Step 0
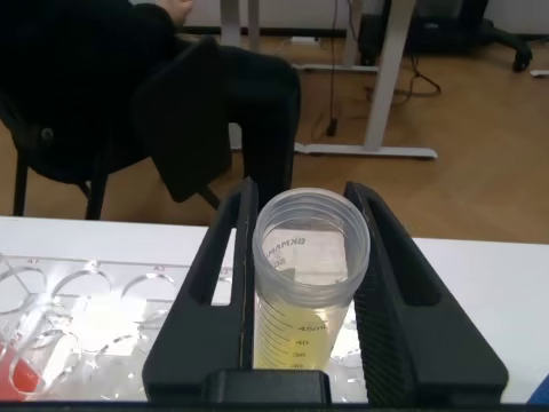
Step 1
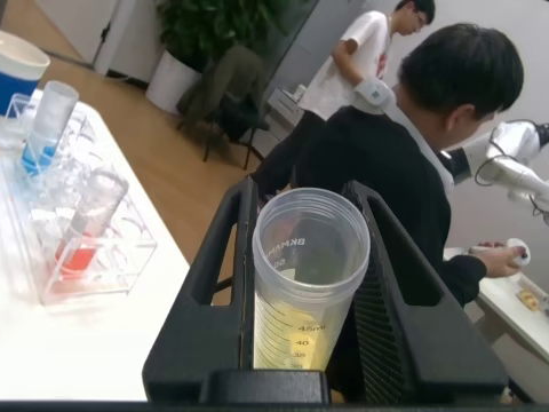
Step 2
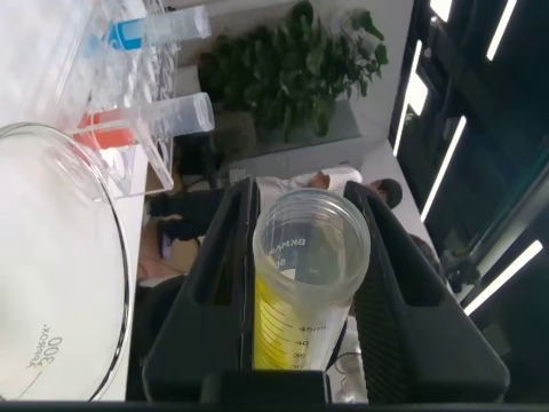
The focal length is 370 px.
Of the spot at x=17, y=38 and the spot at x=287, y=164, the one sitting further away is the spot at x=287, y=164.
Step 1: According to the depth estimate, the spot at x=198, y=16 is 103.3 inches from the camera.
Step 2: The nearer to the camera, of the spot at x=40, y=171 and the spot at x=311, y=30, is the spot at x=40, y=171.
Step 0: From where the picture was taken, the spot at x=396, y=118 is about 75.0 inches away.
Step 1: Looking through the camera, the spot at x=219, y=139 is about 121.6 inches away.
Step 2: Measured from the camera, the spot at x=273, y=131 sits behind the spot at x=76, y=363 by 115.6 inches.
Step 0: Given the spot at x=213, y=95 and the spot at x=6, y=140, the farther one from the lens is the spot at x=6, y=140.
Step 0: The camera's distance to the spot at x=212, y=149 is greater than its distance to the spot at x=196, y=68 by 5.7 inches.
